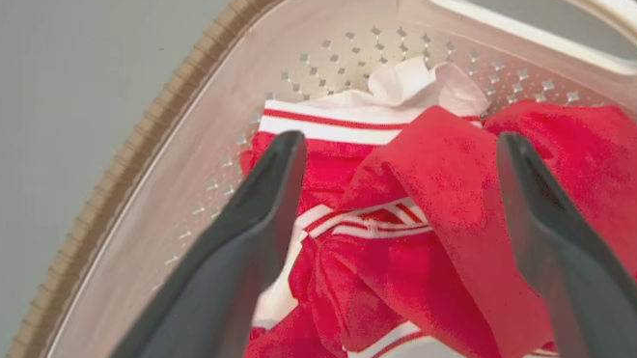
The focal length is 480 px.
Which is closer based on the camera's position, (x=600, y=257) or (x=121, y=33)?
(x=600, y=257)

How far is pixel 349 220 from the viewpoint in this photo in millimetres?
226

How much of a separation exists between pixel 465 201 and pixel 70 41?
1.163ft

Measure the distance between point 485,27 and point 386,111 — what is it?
0.07 meters

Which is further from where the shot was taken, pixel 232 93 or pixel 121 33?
pixel 121 33

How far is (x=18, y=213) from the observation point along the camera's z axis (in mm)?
378

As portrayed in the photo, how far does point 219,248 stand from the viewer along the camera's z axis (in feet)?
0.26

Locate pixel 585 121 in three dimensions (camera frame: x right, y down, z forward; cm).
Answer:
(10.3, -2.1, 16.7)

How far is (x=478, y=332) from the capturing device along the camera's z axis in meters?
0.18

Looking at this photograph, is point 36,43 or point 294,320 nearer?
point 294,320

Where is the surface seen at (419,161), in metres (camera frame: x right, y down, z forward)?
(0.039, -0.006, 0.178)

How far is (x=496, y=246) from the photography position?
162mm

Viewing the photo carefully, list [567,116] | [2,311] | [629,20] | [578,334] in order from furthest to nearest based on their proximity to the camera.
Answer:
[2,311], [567,116], [629,20], [578,334]

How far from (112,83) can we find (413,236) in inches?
10.94

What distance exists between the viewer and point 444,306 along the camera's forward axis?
19.2cm

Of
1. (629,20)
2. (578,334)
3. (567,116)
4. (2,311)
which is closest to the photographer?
(578,334)

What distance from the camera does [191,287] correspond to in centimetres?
7.4

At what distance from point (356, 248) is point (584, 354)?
0.16 m

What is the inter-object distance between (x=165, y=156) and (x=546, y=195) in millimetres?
159

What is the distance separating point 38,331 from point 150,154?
0.237 ft

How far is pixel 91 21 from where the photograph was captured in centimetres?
38.8

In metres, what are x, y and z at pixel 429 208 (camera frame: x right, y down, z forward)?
(0.041, 0.011, 0.171)

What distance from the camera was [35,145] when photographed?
383 mm
